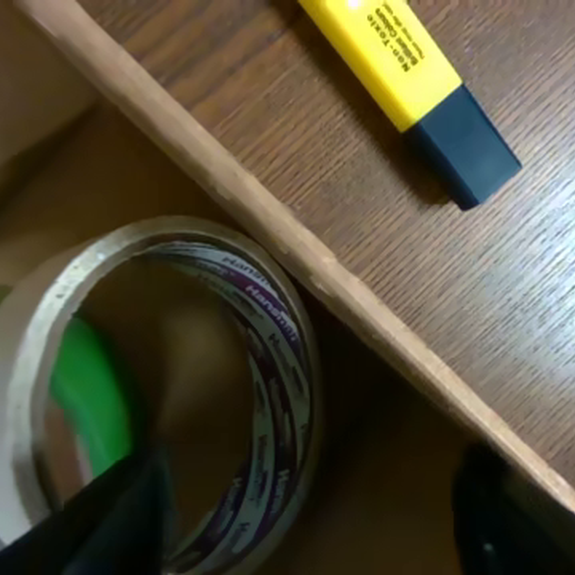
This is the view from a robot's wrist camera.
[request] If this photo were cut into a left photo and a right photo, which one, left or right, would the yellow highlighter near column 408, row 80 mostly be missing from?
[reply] Left.
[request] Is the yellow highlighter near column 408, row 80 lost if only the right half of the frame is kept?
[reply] No.
